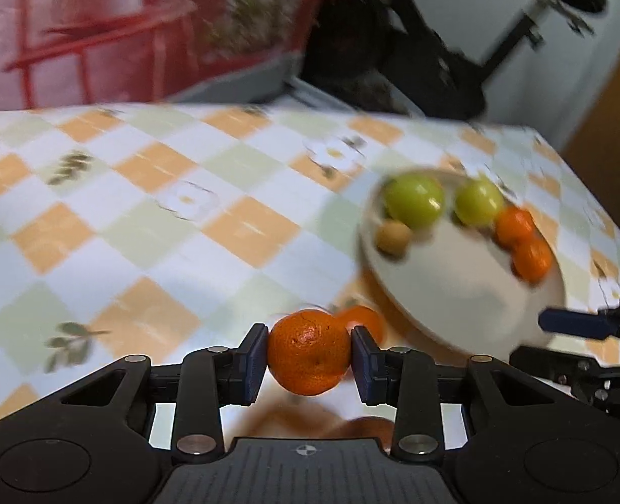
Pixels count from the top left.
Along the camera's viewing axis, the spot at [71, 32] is 515 mm out.
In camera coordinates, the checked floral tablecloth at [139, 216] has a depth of 270 mm.
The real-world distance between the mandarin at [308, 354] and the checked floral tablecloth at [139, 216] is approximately 196 mm.
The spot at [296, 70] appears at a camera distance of 1272 mm.
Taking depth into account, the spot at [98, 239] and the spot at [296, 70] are 1219 mm apart.
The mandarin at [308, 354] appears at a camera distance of 140 mm.
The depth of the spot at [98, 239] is 249 mm.
